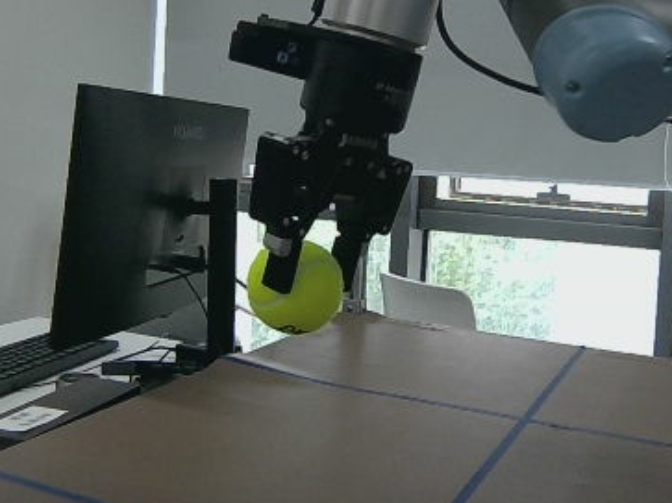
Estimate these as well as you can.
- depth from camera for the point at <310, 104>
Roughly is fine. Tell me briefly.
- 54 cm, roughly.
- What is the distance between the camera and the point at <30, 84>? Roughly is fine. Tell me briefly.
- 231 cm.
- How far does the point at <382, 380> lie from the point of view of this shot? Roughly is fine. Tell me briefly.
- 109 cm or so.
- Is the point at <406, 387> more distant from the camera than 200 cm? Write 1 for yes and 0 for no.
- 0
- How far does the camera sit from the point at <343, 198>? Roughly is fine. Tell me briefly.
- Depth: 58 cm.
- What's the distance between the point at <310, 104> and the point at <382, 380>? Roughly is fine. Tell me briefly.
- Just about 60 cm.
